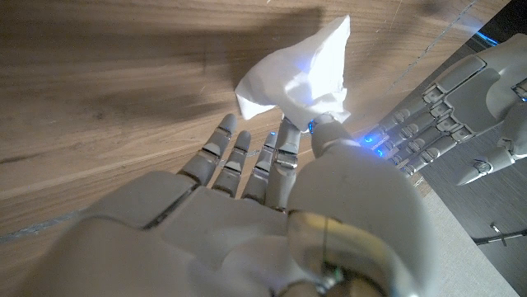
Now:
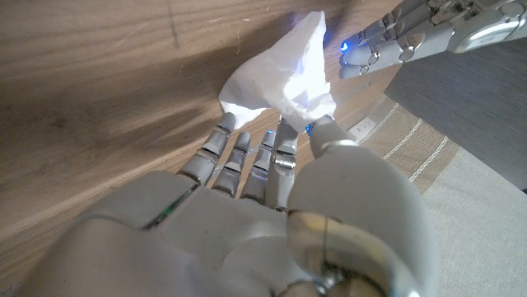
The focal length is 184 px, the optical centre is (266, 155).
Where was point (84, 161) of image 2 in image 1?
[108, 144]
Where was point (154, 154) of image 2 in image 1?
[164, 146]
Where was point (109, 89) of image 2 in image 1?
[143, 96]
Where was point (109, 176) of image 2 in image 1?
[124, 158]
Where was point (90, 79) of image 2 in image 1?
[130, 88]
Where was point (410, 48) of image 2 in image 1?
moved
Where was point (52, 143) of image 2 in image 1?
[88, 129]
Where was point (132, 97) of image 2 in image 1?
[158, 104]
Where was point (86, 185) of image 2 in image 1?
[104, 162]
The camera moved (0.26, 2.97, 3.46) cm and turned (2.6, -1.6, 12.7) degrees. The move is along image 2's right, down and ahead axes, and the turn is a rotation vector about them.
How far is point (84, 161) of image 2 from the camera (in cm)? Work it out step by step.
Match in image 1: (108, 144)
Lens distortion: small
Corrected for the turn = (108, 144) rotated by (-2.6, 1.6, -12.7) degrees = (119, 186)
Parallax in x = 119 − 84 = 35 px
Pixels from centre = 119 − 266 = -147 px
Depth = (focal length × move right − pixels from centre × move ahead) ÷ parallax = (184 × 0.26 − (-147) × 3.46) ÷ 35 = (47.84 − (-508.62)) ÷ 35 = 556.46 ÷ 35 = 15.9 cm
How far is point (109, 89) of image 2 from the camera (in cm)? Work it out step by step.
Match in image 1: (143, 96)
Lens distortion: small, but non-square pixels can throw off triangulation
Depth by eye ≈ 14.0 cm
